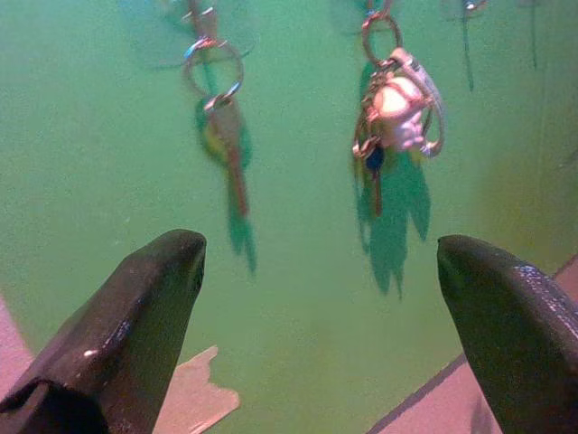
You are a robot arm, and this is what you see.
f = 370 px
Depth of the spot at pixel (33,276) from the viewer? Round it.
13 cm

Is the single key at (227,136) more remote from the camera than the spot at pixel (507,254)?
yes

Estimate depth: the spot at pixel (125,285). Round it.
7 cm

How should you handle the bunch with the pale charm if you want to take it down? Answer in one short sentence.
Grip it gently by its top ring and lift it off slowly, so the charm and keys don't snag.

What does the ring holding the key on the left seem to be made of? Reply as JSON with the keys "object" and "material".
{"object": "key ring", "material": "metal"}

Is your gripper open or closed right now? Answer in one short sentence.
The gripper is open, with a wide gap between its two dark fingers.

